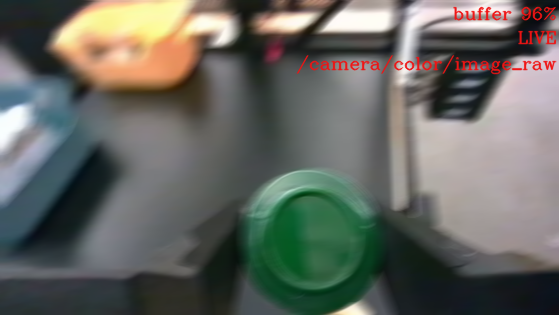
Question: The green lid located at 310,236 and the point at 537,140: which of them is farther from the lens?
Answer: the point at 537,140

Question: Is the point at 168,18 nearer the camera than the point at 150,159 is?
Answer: nope

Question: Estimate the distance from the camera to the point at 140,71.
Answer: 620 millimeters

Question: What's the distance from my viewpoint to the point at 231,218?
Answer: 86 millimeters

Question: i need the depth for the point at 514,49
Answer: 583 millimeters

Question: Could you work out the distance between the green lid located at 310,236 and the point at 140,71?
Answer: 658 millimeters

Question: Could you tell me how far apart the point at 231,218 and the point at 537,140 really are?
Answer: 1857 millimeters

